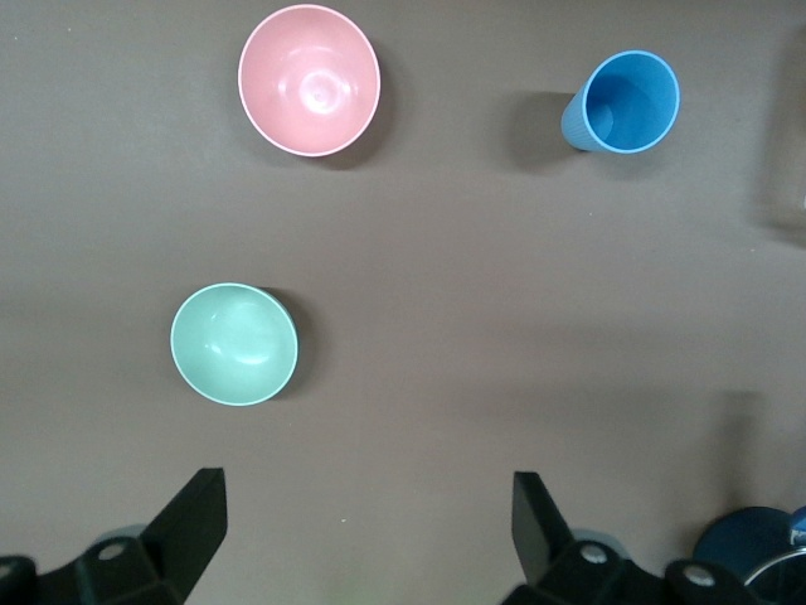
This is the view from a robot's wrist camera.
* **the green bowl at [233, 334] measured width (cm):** 13.3
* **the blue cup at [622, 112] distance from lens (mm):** 493
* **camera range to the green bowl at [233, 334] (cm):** 56.5
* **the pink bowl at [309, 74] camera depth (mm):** 500
